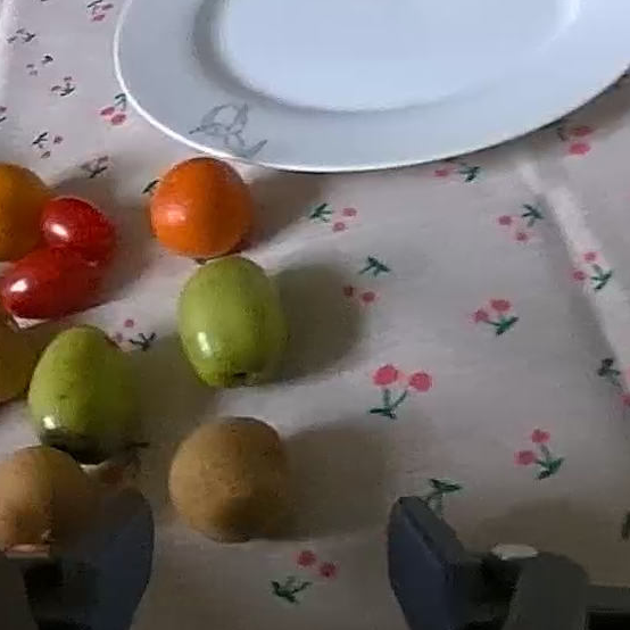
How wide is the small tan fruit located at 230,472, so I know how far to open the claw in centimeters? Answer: About 2.7 cm.
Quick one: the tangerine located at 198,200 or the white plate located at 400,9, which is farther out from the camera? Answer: The white plate.
